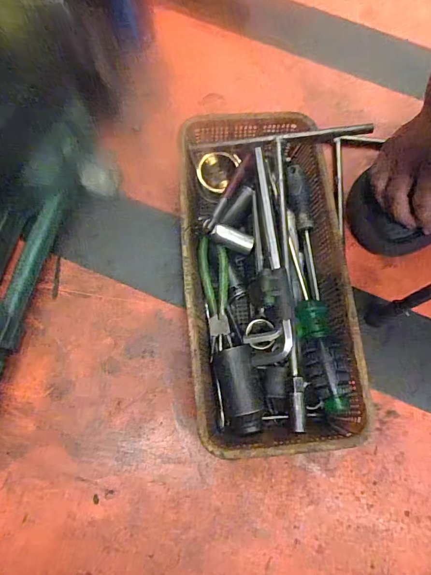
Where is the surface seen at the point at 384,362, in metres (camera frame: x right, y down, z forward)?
(0.185, 0.082, 0.423)

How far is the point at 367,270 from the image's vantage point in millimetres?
452

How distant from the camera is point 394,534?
1.216 ft

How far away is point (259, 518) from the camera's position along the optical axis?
370 millimetres

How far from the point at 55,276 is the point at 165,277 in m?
0.121

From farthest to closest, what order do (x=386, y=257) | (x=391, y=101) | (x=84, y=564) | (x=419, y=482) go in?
(x=391, y=101)
(x=386, y=257)
(x=419, y=482)
(x=84, y=564)

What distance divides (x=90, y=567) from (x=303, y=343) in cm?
28.3

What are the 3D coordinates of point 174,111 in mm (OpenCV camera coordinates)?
(-54, -230, 507)

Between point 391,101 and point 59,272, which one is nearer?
point 59,272

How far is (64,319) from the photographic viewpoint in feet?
1.379

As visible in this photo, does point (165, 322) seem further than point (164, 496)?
Yes

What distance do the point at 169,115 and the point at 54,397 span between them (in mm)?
370

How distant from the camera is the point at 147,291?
1.432 ft

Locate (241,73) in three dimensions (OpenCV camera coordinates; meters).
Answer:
(0.036, -0.296, 0.535)

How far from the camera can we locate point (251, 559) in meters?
0.359

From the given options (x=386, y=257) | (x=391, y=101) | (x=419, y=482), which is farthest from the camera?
(x=391, y=101)

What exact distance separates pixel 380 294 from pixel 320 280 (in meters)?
0.096

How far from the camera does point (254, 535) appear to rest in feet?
1.200

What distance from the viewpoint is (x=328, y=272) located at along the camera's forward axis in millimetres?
393

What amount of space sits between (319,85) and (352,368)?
0.401m

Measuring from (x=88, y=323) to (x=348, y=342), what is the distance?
0.884ft

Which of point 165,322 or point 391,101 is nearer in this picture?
point 165,322

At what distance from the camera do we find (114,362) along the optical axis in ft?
1.344
